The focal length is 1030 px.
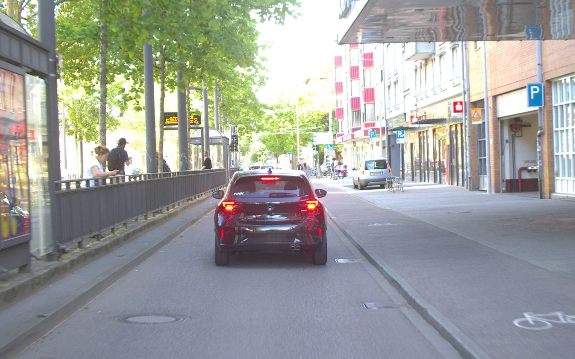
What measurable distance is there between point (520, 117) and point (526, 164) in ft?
9.50

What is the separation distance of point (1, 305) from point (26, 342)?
1090 millimetres

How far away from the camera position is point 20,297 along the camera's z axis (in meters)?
10.0

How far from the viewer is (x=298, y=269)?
1545cm

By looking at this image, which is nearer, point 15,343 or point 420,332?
point 15,343

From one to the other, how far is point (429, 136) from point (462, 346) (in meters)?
52.1

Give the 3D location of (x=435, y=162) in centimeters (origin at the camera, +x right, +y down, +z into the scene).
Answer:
(859, -76, 5887)

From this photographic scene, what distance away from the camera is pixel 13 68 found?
1119 cm

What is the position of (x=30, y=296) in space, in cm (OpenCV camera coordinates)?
(-259, 122, 1041)

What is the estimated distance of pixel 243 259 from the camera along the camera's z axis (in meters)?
15.0

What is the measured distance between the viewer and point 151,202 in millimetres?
20805

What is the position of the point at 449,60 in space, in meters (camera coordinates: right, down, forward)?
(8.40, -5.86, 52.47)

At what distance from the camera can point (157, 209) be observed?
865 inches

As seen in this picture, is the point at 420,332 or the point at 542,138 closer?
the point at 420,332

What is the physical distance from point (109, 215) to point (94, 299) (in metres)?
4.76

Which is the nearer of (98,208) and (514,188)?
(98,208)

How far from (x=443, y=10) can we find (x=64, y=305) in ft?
39.3

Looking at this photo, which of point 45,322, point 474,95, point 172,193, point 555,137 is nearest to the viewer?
point 45,322

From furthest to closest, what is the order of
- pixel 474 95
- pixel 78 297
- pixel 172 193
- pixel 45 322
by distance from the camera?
pixel 474 95
pixel 172 193
pixel 78 297
pixel 45 322

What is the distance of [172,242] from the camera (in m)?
19.0

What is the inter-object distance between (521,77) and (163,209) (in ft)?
63.5

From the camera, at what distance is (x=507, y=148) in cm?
4115

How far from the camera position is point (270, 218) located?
47.8 feet
